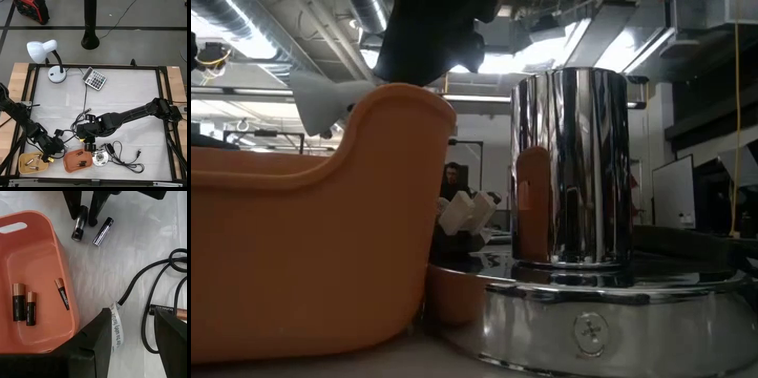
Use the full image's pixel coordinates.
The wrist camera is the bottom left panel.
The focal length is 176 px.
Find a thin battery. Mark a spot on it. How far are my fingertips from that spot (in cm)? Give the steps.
Where the fingertips would meet: pixel (137, 317), depth ≈ 10.9 cm
Thin battery: pixel (101, 230), depth ≈ 24.2 cm
Ahead = object depth - fingertip depth = 24.2 - 10.9 = 13.3 cm
Right of the fingertips ≈ -3.6 cm
Down from the fingertips ≈ -9.7 cm
Distance = √(ahead² + right² + down²) = √(13.3² + (-3.6)² + (-9.7)²) = 16.9 cm
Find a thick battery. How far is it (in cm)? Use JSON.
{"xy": [79, 223], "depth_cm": 24.4}
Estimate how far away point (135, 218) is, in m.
0.253
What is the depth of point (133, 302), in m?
0.236
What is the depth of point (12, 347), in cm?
20.8
